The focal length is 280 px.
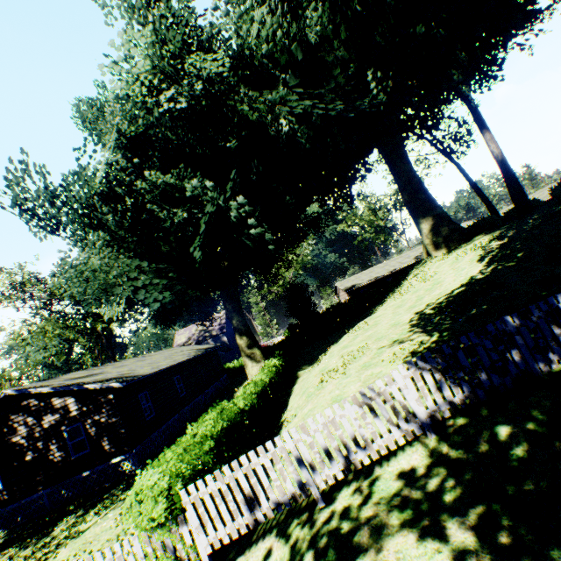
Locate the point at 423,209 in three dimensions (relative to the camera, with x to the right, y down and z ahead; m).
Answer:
(10.19, -5.02, 19.94)

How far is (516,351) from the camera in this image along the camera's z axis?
5.52 meters

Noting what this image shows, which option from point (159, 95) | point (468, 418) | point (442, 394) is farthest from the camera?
point (159, 95)

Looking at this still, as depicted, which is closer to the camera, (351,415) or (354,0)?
(351,415)

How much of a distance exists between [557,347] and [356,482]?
4786 mm

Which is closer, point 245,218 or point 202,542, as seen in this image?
point 202,542

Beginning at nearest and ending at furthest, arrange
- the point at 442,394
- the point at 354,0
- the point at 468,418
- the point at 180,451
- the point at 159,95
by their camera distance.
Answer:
1. the point at 468,418
2. the point at 442,394
3. the point at 180,451
4. the point at 159,95
5. the point at 354,0

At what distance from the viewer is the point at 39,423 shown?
15.2 meters

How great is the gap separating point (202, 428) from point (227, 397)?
15.2 m

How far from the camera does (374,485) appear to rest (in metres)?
5.32

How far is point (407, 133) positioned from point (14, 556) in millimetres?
40308

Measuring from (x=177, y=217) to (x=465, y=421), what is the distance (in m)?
13.5

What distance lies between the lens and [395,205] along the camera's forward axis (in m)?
65.9

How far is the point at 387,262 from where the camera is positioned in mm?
53625

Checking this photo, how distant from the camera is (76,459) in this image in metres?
14.9

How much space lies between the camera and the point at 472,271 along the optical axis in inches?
539

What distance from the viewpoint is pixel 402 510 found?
14.8ft

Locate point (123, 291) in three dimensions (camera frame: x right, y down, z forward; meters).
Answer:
(-10.32, 0.72, 18.39)

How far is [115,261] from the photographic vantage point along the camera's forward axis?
21688 millimetres

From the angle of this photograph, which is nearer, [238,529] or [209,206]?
[238,529]

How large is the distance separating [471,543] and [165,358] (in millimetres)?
23878

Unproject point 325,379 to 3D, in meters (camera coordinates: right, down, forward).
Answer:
(1.86, 4.07, 11.57)

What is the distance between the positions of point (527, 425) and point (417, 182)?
18.9 m
